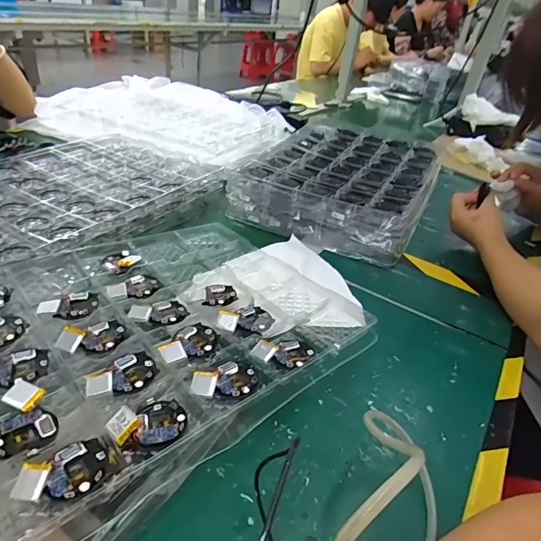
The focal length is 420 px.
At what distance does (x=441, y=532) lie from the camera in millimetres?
323

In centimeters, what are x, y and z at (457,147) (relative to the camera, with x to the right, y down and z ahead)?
(52.6, -34.4, 117.7)

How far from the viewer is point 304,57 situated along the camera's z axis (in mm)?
2254

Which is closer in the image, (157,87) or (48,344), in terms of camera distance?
(48,344)

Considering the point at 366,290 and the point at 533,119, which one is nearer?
the point at 366,290

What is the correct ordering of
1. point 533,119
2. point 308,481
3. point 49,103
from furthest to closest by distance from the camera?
1. point 49,103
2. point 533,119
3. point 308,481

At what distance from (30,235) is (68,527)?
15.21 inches

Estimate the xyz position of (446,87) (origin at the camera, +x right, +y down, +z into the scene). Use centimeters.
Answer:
(75.9, -79.1, 181.0)

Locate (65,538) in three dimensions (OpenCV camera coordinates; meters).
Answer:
(-0.143, 0.186, 0.285)

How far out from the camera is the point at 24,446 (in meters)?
0.296

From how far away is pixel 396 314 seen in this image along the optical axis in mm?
553

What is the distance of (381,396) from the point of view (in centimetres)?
43.5

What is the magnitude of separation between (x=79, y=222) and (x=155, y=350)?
299mm

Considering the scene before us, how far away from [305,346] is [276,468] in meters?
0.116

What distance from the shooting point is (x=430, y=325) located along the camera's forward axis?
0.542 meters

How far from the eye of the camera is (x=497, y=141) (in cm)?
127.4

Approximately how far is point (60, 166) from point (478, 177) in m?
0.984

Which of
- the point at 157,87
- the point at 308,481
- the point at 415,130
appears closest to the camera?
the point at 308,481

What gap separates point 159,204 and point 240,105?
0.549 metres

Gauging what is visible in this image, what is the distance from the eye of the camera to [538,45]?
607 mm

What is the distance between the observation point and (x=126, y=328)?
0.405m

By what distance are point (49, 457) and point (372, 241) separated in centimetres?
49.8

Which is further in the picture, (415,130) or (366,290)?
(415,130)
